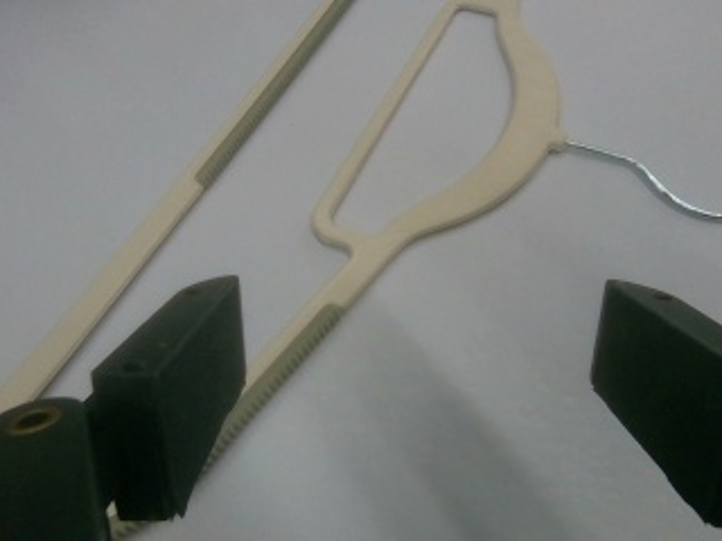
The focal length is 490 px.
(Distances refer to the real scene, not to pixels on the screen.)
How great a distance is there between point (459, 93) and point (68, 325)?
17.7 centimetres

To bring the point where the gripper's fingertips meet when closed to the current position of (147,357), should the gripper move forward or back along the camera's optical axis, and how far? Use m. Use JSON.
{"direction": "back", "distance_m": 0.043}

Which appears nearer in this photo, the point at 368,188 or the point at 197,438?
the point at 197,438

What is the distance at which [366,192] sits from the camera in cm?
19.0

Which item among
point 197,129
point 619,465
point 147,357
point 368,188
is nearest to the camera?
point 147,357

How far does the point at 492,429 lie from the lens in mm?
144

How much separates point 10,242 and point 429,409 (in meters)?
0.169

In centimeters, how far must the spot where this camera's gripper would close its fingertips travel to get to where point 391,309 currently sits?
5.4

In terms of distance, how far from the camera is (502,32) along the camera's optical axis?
0.229m

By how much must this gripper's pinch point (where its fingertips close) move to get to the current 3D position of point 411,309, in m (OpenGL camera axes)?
(0.005, -0.007, -0.053)

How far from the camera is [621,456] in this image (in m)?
0.138

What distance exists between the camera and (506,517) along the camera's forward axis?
13.3 centimetres

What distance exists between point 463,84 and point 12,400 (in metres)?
0.207

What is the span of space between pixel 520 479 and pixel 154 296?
0.436ft

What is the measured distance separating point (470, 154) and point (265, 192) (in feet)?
0.272

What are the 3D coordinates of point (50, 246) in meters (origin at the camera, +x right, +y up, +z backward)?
(-0.117, 0.009, -0.188)

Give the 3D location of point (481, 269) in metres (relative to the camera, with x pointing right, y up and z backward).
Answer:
(0.042, 0.000, -0.170)

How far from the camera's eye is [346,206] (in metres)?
0.187

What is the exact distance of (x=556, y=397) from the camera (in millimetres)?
147

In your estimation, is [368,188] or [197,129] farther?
[197,129]

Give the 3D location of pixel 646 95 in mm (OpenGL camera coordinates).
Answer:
(122, 75, -205)

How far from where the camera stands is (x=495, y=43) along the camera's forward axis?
22.7 cm

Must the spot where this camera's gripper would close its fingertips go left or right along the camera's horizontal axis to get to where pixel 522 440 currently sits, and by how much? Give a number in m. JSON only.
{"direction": "right", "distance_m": 0.036}

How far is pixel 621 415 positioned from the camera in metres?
0.088

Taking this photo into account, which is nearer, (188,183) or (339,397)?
(339,397)

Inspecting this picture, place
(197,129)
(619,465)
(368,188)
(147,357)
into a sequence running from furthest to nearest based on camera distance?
(197,129), (368,188), (619,465), (147,357)

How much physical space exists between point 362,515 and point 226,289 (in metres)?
0.083
